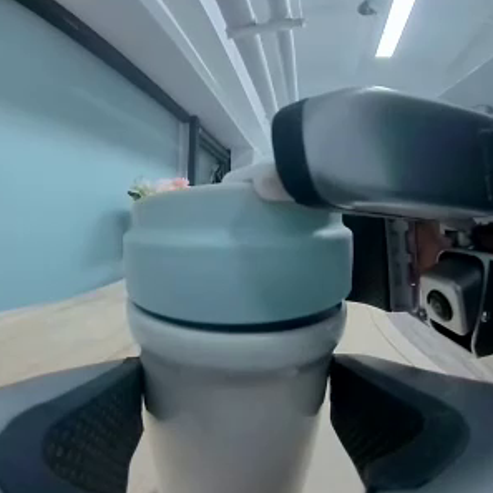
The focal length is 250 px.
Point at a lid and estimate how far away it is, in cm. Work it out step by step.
Position in the image: (213, 254)
Endpoints: (238, 183), (238, 324)
Apparent size = 324 - 183 = 141 px
Physical size ≈ 3.6 cm
Depth = focal length * physical size / apparent size = 250 * 3.6 / 141 = 6.4 cm
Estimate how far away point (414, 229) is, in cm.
14.3
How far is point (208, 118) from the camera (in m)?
1.895
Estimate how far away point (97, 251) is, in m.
1.086
